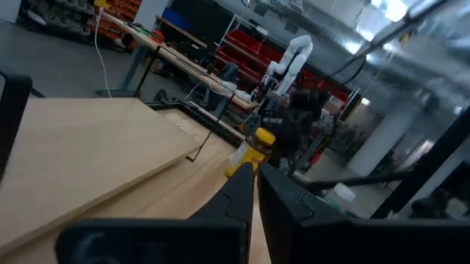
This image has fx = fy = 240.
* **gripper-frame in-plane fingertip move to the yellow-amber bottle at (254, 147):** right 2.9 cm, down 15.7 cm
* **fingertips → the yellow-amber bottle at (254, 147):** 43.5 cm
